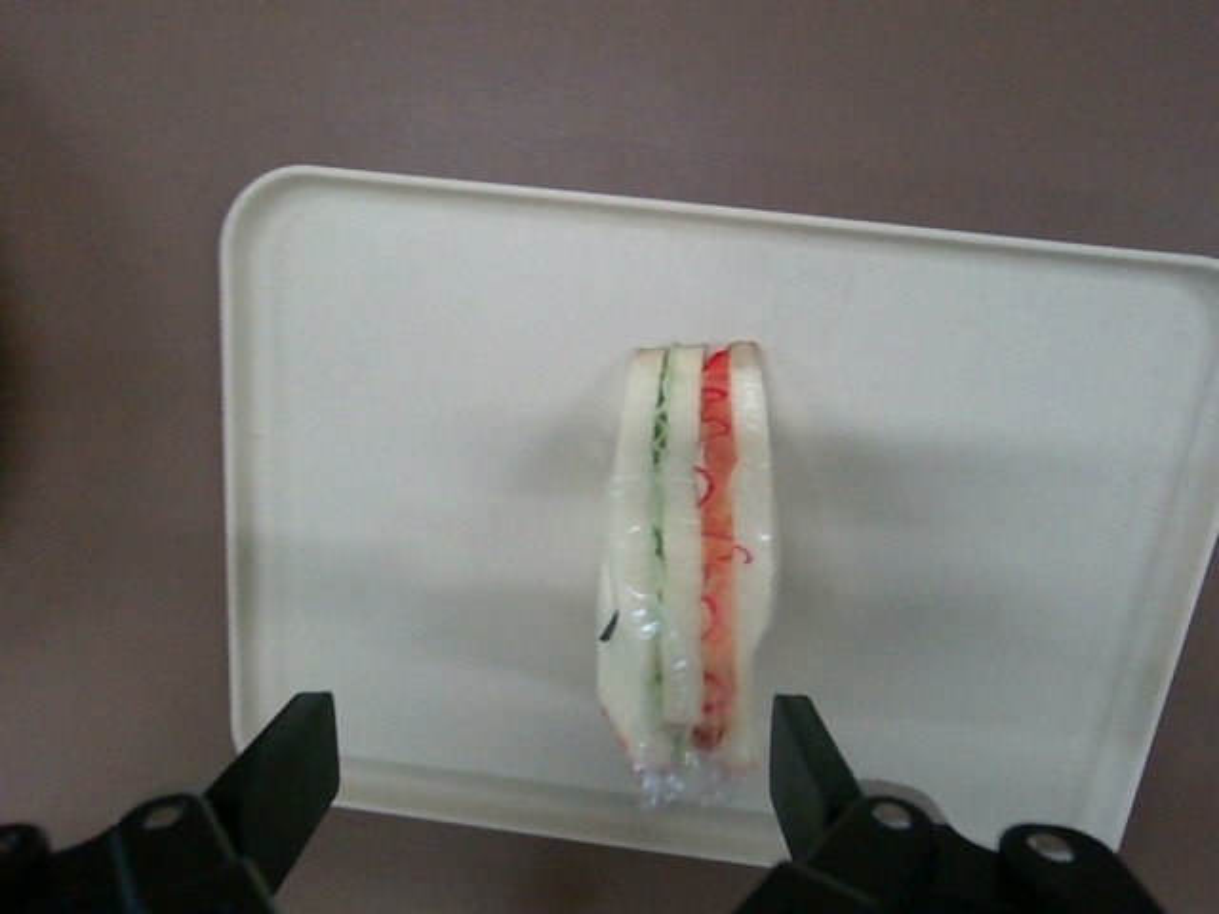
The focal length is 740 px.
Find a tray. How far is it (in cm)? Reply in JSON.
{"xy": [383, 379], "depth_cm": 29.0}
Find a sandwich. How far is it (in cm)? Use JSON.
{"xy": [686, 564], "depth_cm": 23.3}
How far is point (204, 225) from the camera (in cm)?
28.3
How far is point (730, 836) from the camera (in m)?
0.325
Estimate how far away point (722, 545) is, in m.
0.234
